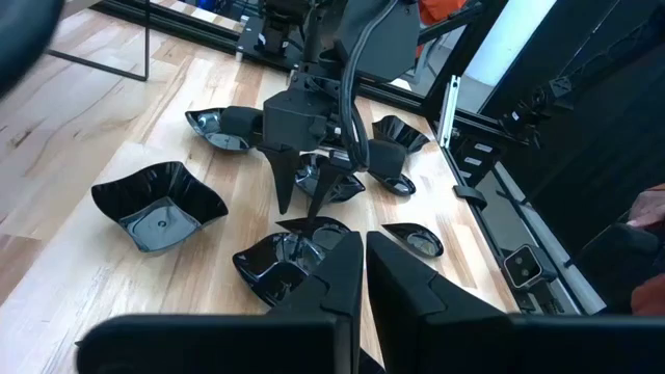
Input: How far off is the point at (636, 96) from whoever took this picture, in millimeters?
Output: The camera is 1843 millimeters from the point at (636, 96).
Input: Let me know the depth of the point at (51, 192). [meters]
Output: The point at (51, 192) sits about 0.31 meters away.
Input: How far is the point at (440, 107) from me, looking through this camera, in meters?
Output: The depth is 0.72 meters.
